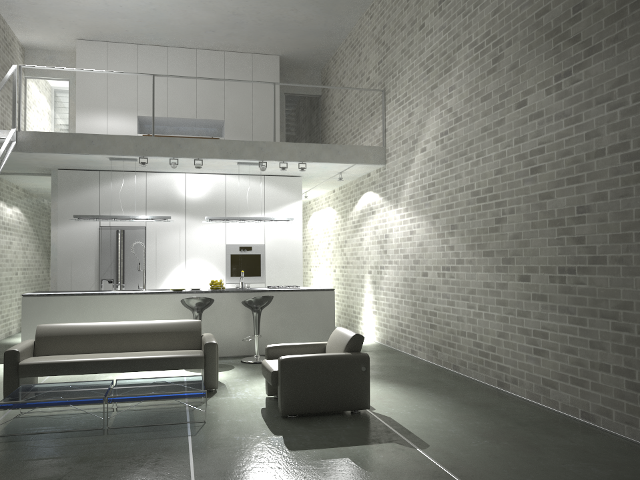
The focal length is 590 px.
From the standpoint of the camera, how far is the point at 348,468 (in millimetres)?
3930

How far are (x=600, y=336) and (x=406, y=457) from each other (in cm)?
196

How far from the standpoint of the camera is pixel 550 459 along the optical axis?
406cm

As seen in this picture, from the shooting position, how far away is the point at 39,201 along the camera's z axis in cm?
1052

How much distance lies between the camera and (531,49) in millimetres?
5782

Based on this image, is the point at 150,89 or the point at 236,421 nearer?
the point at 236,421

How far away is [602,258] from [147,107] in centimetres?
1011

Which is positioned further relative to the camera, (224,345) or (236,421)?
(224,345)

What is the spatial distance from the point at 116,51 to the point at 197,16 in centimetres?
234

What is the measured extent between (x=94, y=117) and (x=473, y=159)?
8.47m

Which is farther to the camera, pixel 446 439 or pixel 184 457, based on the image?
pixel 446 439

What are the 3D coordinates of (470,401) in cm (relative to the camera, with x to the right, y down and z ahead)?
(148, 159, 579)

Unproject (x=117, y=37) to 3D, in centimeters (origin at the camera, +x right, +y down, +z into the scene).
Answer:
(-413, -412, 1212)

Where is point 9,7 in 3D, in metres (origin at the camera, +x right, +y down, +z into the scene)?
(-5.58, -4.17, 10.70)

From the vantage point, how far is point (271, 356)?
5.98 m

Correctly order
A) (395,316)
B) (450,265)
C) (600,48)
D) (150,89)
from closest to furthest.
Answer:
(600,48)
(450,265)
(395,316)
(150,89)

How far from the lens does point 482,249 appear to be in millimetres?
6696

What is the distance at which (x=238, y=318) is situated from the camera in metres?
8.73

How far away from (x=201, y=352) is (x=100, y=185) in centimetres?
496

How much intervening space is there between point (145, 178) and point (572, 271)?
7488 millimetres

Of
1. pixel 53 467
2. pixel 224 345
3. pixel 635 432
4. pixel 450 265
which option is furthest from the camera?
pixel 224 345

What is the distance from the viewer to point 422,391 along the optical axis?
6.26 m

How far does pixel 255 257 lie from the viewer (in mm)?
10730
